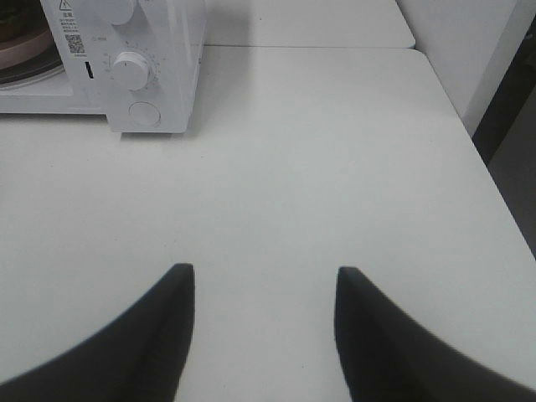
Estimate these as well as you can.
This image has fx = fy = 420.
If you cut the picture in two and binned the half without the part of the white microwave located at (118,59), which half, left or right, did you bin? Right.
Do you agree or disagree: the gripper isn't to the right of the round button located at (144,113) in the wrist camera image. Disagree.
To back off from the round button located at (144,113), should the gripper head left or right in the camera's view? Right.
